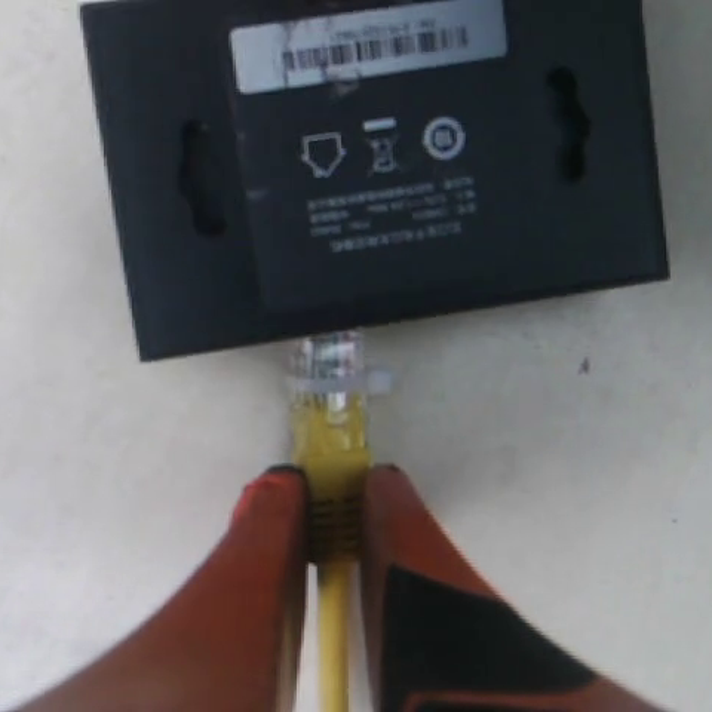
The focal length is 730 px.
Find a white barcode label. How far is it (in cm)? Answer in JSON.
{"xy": [423, 36], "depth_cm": 10.2}
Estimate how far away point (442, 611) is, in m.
0.076
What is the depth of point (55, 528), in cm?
12.8
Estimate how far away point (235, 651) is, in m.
0.068
